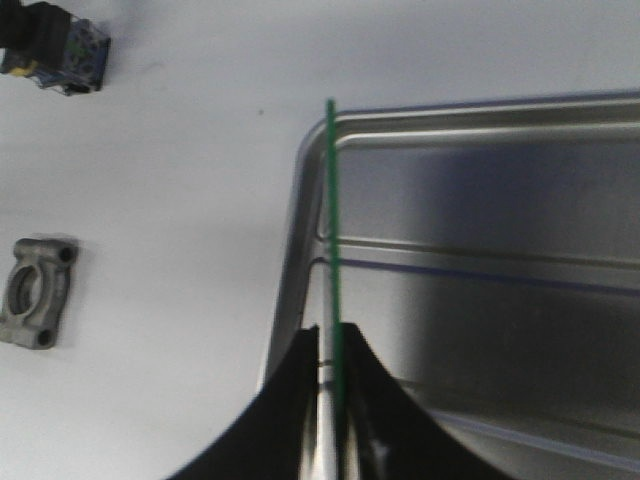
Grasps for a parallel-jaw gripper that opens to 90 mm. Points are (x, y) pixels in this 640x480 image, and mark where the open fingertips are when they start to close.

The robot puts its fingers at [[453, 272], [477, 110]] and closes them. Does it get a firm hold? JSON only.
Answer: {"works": false, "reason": "misses"}

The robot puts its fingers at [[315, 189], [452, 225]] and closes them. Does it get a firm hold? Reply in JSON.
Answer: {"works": false, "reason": "misses"}

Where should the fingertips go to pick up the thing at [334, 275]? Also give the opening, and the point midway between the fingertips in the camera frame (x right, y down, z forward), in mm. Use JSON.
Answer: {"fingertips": [[317, 296], [383, 257]], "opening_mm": 28, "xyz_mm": [11, 17, 171]}

